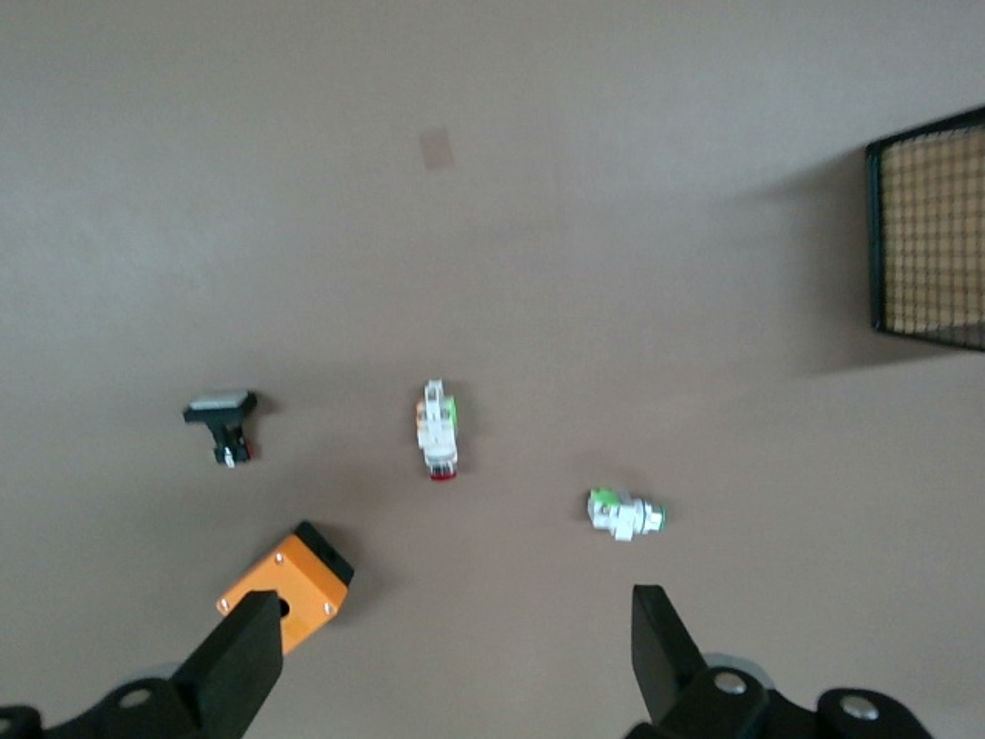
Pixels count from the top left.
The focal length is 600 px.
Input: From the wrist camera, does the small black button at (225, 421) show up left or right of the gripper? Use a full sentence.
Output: The lateral correction needed for the small black button at (225, 421) is to the left.
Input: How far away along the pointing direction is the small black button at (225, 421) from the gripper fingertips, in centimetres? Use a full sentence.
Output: For the fingertips to be even with the small black button at (225, 421), the arm must advance 33.3 centimetres.
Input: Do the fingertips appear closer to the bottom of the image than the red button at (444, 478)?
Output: Yes.
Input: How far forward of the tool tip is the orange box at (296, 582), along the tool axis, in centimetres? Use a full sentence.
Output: In the pointing direction, the distance still to close between the jaws and the orange box is 31.1 centimetres.
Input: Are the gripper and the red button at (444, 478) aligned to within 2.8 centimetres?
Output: No.
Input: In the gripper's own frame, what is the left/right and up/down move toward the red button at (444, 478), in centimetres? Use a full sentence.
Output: In the gripper frame, pointing the fingers straight at the red button at (444, 478) calls for a shift of 3.6 centimetres left and 5.5 centimetres down.
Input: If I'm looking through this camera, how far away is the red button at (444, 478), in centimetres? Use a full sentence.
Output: Measured from the camera, the red button at (444, 478) is 51.0 centimetres away.
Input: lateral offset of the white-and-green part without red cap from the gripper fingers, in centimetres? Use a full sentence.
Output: The side offset from the fingertips to the white-and-green part without red cap works out to 11.8 centimetres right.
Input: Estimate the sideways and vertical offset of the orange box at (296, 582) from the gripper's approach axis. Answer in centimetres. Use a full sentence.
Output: The sideways and vertical offset from the gripper's axis to the orange box at (296, 582) is 15.5 centimetres left and 13.5 centimetres down.
